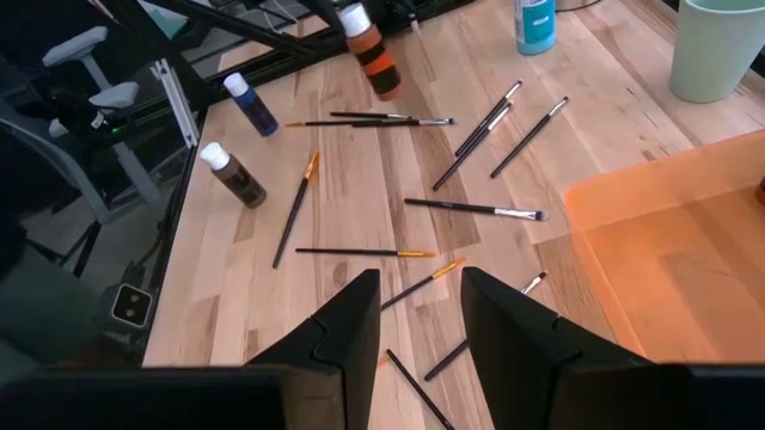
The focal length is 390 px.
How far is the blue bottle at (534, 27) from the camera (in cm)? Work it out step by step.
True size: about 5.0 cm
Endpoints: (515, 27), (555, 27)
Size in the image = 555 - 515 = 40 px
Depth = focal length * true size / size in the image = 390 * 5.0 / 40 = 48.8 cm
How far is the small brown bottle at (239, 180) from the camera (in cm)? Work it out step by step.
True size: about 10.0 cm
Endpoints: (205, 146), (261, 202)
Size in the image = sqrt((261 - 205)^2 + (202 - 146)^2) = 79 px
Depth = focal length * true size / size in the image = 390 * 10.0 / 79 = 49.4 cm
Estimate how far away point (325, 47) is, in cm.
67.3
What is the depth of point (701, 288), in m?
0.304
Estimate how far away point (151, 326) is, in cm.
46.1
